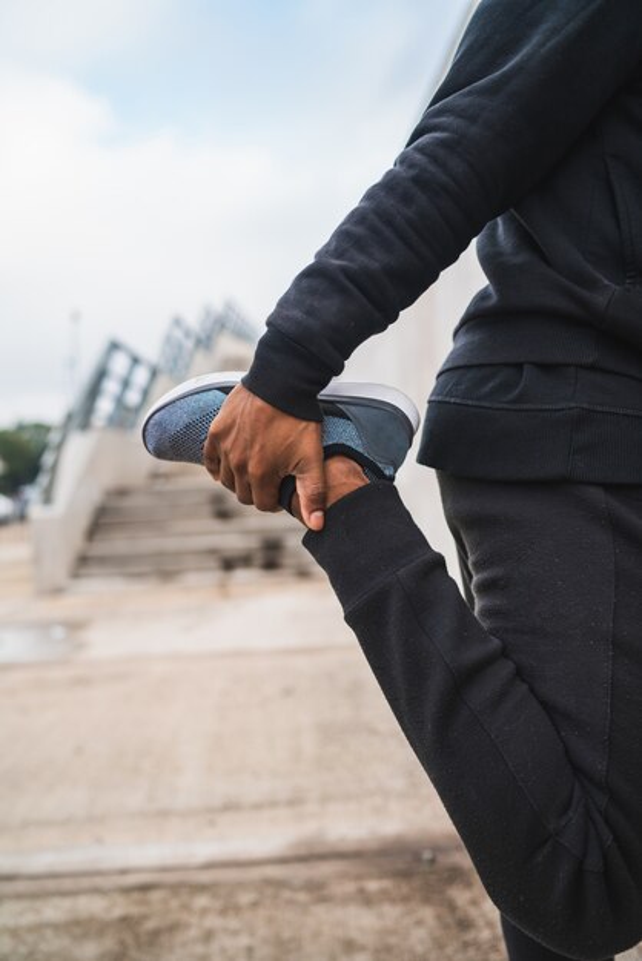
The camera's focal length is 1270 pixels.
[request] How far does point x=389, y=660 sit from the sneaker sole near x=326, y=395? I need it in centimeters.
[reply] roughly 28.4 centimeters
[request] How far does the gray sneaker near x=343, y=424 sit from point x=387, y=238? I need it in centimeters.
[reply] roughly 20.0 centimeters
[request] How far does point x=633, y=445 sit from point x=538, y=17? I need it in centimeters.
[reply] roughly 41.5 centimeters
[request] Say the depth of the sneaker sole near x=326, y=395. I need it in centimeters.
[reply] roughly 131.3 centimeters
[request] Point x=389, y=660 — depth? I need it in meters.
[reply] roughly 1.218 meters
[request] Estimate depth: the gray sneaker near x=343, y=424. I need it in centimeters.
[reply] roughly 129.8 centimeters
